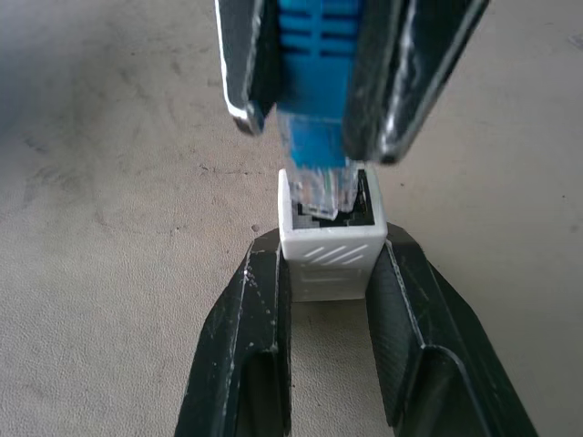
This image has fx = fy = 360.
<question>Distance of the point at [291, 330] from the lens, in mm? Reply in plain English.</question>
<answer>Somewhere near 88 mm.</answer>
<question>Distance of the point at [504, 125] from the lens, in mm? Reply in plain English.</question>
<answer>Somewhere near 128 mm.</answer>
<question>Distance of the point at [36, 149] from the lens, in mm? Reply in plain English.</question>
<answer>Somewhere near 123 mm.</answer>
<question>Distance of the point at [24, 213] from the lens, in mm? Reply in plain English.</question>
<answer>Somewhere near 111 mm.</answer>
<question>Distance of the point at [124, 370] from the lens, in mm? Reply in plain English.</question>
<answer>Somewhere near 89 mm.</answer>
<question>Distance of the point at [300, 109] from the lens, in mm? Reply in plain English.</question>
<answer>Somewhere near 61 mm.</answer>
